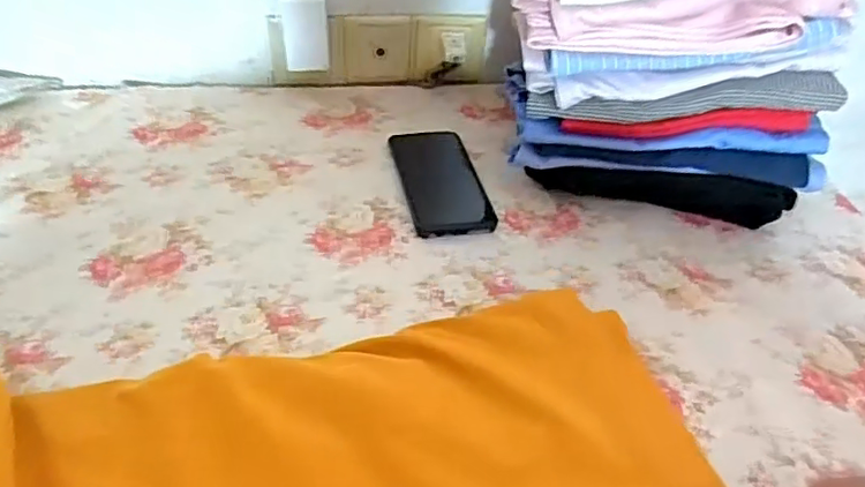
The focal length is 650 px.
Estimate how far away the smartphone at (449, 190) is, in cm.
65.0
